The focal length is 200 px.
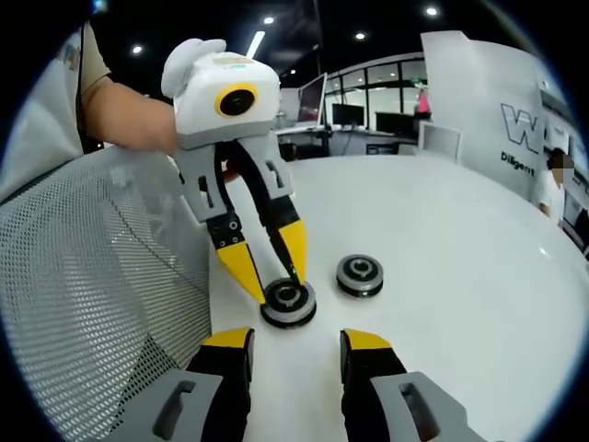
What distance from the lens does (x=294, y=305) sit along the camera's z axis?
0.134m

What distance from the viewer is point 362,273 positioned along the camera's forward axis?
6.02 inches

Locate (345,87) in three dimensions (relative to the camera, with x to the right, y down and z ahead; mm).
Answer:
(976, -2923, 3006)

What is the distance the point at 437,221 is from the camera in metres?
0.261

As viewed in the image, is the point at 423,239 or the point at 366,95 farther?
the point at 366,95

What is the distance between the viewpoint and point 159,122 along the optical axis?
0.127 meters

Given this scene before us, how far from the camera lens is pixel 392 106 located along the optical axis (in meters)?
2.471

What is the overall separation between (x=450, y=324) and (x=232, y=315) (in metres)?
0.190

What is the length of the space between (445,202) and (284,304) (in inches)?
15.91

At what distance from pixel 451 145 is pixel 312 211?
1.765m

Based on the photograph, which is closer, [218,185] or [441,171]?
[218,185]

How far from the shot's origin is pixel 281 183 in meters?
0.145

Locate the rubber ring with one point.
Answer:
[277, 316]

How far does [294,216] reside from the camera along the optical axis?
143 millimetres

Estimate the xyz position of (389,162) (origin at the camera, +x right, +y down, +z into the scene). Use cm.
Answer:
(34.0, -25.8, 62.1)

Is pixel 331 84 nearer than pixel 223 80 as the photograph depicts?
No

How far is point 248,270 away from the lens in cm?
12.4

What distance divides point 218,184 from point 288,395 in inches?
5.82
